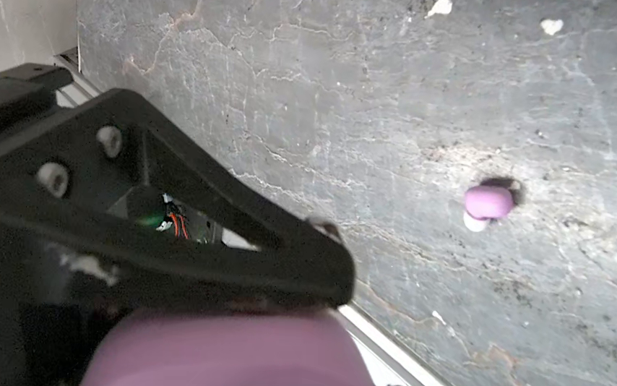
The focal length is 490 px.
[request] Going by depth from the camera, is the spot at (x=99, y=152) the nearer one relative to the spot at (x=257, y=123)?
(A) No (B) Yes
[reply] (B) Yes
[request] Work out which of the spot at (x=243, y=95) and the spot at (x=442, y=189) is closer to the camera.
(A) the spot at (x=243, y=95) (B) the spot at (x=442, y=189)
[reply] (B) the spot at (x=442, y=189)
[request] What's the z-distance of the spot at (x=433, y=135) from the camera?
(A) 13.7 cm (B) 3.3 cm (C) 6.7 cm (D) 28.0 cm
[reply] (D) 28.0 cm
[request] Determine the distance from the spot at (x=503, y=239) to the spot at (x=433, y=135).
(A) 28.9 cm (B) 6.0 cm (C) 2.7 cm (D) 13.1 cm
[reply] (B) 6.0 cm
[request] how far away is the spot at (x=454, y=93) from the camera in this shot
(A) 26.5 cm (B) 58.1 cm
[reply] (A) 26.5 cm
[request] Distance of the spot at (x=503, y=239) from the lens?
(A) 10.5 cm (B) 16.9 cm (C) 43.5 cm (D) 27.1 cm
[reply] (D) 27.1 cm
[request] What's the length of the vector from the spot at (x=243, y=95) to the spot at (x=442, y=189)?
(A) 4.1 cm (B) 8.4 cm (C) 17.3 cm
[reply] (C) 17.3 cm
